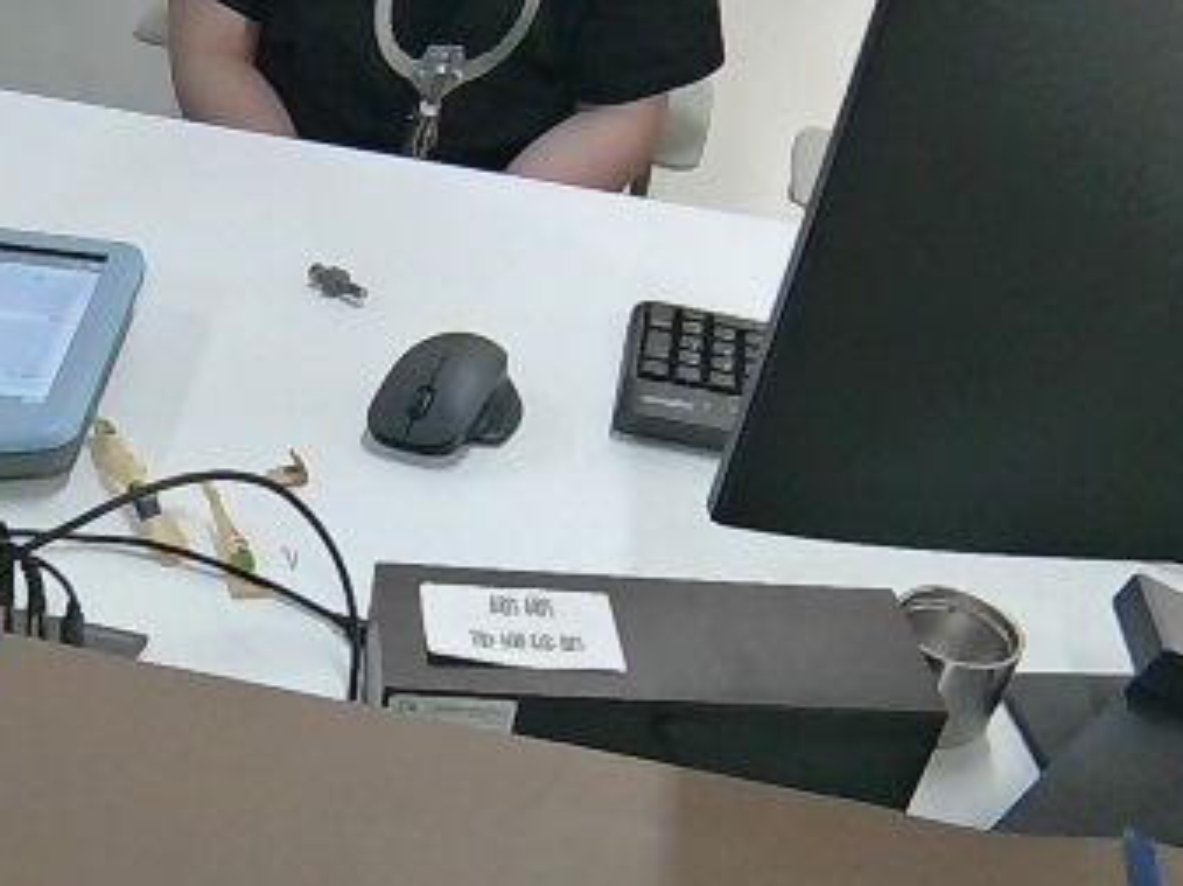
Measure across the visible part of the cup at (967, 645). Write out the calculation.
Physical size ≈ 6.2 cm
Opposite edges: (952, 589), (989, 721)
Size in pixels = √((989 - 952)² + (721 - 589)²) = 137 px
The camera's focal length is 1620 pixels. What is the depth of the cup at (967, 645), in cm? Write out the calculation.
Depth = focal length × physical size / size in pixels = 1620 × 6.2 / 137 = 73.3 cm
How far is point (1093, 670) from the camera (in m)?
0.772
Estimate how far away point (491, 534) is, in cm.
82.1
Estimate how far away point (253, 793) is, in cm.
52.3
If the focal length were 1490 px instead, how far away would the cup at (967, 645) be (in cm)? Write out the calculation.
Depth = focal length × physical size / size in pixels = 1490 × 6.2 / 137 = 67.4 cm
